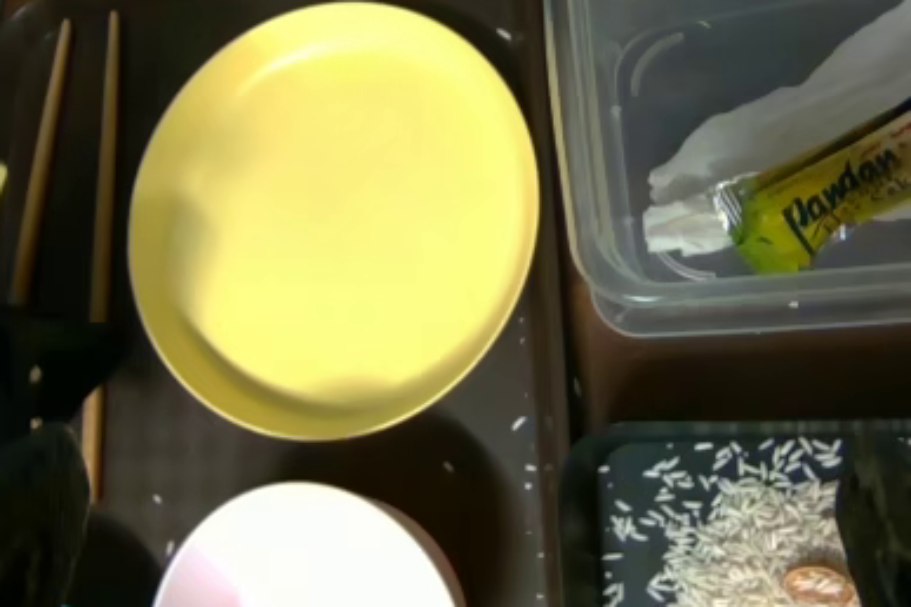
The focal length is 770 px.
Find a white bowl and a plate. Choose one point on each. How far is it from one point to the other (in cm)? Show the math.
White bowl: pixel (304, 568), depth ≈ 30.5 cm
Plate: pixel (335, 198), depth ≈ 33.6 cm
Gap in the image plane ≈ 14.9 cm
Depth gap = 33.6 - 30.5 = 3.1 cm
Total distance = sqrt(gap in the image plane^2 + depth gap^2) = sqrt(14.9^2 + 3.1^2) = 15.2 cm
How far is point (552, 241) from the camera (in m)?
0.304
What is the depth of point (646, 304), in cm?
28.8
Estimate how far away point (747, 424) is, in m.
0.274
